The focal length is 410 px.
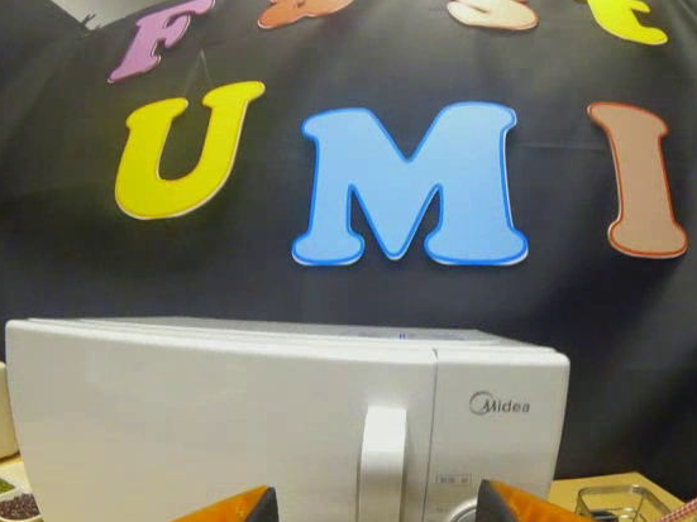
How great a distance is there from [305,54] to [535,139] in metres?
0.439

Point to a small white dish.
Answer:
[1,493]

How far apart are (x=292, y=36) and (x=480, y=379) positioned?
0.797 meters

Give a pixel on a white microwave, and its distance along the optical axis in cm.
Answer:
(218, 449), 19.7 cm

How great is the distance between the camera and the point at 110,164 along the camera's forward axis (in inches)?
27.63

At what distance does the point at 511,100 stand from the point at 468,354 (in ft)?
1.765

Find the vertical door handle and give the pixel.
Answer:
(382, 508)

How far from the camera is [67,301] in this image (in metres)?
0.651

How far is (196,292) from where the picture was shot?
601mm

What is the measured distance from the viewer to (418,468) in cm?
18.7

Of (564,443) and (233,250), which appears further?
(233,250)

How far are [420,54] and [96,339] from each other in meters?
0.670

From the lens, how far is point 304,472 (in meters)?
0.190

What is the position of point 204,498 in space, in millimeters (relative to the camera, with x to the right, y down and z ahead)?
(-89, 154, 194)

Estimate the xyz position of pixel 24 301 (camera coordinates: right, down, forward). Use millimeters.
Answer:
(-682, 57, 671)

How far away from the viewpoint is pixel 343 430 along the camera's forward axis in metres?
0.193

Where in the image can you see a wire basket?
(628,511)

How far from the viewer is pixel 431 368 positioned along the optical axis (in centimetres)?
19.8

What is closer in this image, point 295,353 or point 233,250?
point 295,353

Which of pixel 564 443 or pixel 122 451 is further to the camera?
pixel 564 443

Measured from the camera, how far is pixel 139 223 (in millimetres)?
652
